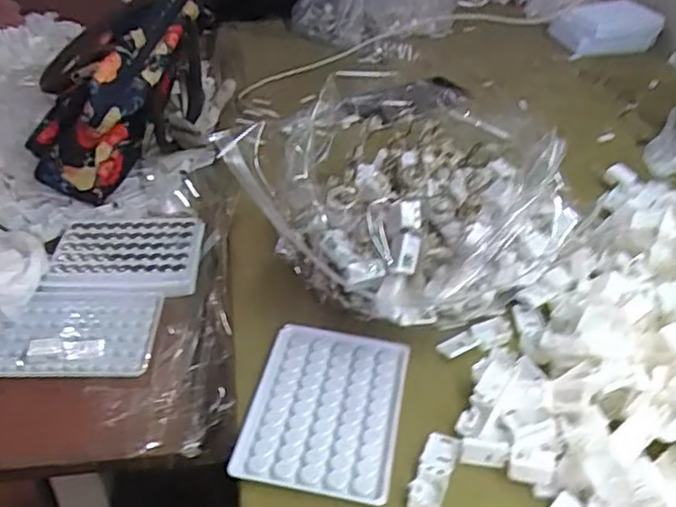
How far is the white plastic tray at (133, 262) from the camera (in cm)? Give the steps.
Edges: (54, 249), (201, 259)
True size ≈ 13.3 cm
Size in pixels = √((201 − 54)² + (259 − 249)²) = 147 px
Focal length ≈ 660 px
Distance from the camera = focal length × true size ÷ size in pixels = 660 × 13.3 ÷ 147 = 59.7 cm
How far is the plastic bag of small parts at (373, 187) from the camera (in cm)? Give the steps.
Edges: (212, 140), (563, 142)
True size ≈ 26.0 cm
Size in pixels = √((563 − 212)² + (142 − 140)²) = 351 px
Distance from the camera = focal length × true size ÷ size in pixels = 660 × 26.0 ÷ 351 = 48.9 cm
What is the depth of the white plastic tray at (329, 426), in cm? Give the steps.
Edges: (338, 332), (305, 492)
True size ≈ 10.7 cm
Size in pixels = √((338 − 305)² + (492 − 332)²) = 163 px
Distance from the camera = focal length × true size ÷ size in pixels = 660 × 10.7 ÷ 163 = 43.3 cm
